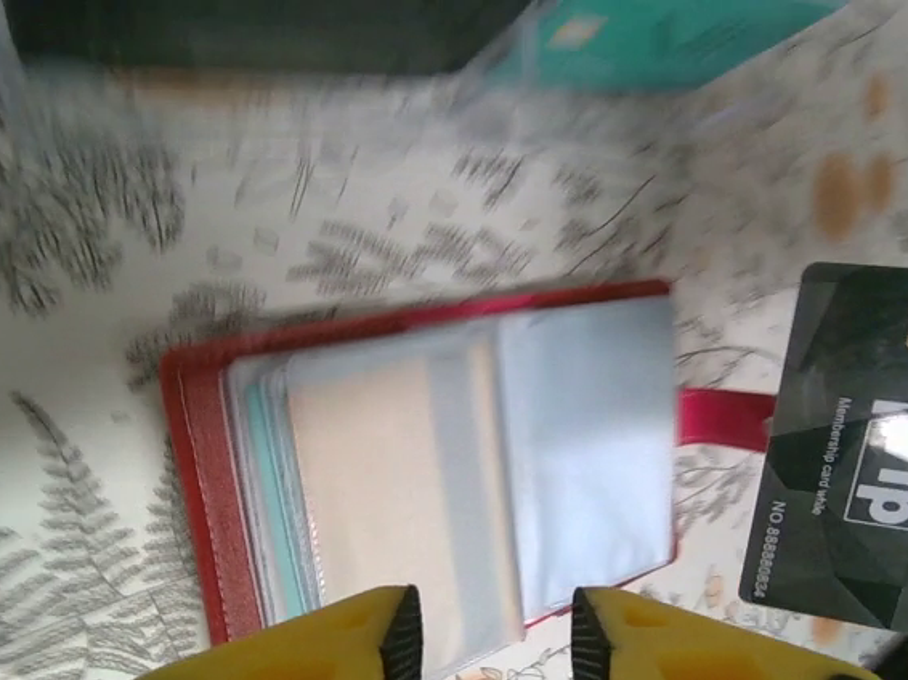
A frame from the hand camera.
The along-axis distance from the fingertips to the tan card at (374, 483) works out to 2 in.
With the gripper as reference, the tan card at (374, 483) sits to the left.
